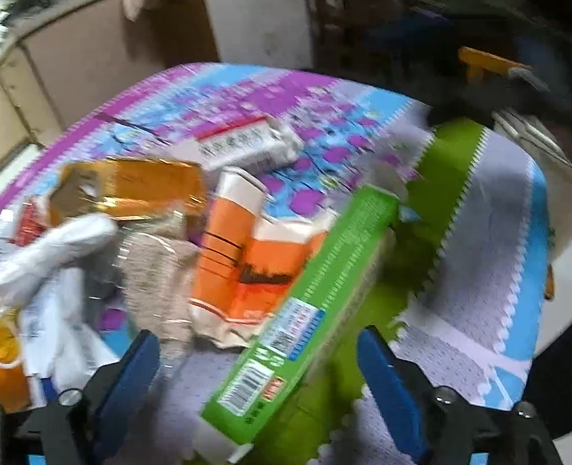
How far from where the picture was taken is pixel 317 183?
0.228 meters

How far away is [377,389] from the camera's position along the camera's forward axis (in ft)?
0.293

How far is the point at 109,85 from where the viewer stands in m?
0.967

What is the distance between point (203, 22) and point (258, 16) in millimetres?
300

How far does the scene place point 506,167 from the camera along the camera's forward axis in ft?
0.772

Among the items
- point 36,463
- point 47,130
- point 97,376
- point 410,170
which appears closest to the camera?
point 97,376

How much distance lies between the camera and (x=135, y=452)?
113 millimetres

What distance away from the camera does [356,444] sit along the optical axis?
0.115 meters

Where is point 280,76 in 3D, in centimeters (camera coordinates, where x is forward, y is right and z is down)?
(38.1, -0.4, -21.2)

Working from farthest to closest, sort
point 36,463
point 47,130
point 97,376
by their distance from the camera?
point 47,130 → point 36,463 → point 97,376

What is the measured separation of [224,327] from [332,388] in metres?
0.061

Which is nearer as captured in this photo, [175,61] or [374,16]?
[175,61]

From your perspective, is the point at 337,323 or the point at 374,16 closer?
the point at 337,323

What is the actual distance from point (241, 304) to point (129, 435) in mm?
95

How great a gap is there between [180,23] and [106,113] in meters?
0.824

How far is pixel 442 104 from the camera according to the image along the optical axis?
3.63 inches

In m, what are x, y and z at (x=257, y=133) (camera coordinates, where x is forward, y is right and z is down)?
(0.233, -0.021, -0.077)

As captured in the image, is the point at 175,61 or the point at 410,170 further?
the point at 175,61

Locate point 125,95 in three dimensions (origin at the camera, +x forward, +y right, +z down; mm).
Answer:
(426, -258, -233)

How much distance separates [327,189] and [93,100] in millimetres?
1149

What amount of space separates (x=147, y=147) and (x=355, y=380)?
0.950 feet

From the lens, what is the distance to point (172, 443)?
0.118 metres

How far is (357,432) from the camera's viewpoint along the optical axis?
11.9 centimetres
